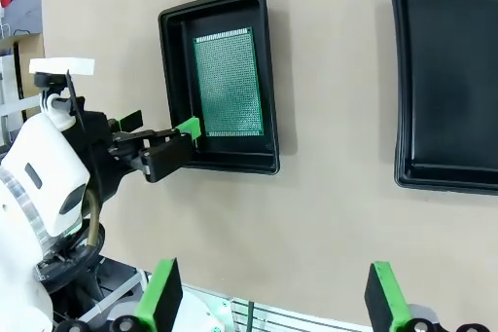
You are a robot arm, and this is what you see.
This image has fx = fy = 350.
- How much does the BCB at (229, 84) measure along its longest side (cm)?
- 12.2 centimetres.
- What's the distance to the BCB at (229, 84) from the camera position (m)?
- 0.385 metres.
